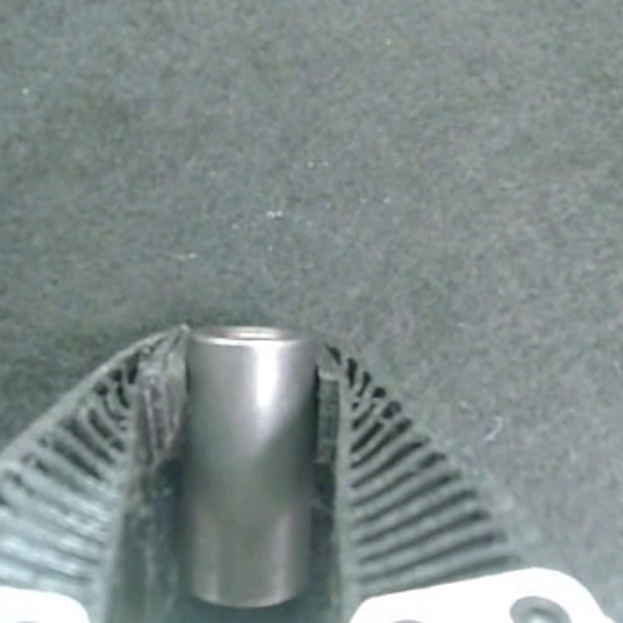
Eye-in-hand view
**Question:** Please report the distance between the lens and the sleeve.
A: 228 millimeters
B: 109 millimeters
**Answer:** B

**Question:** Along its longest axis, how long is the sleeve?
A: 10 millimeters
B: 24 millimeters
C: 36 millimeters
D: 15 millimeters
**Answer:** C

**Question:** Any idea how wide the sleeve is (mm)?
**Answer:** 17 millimeters

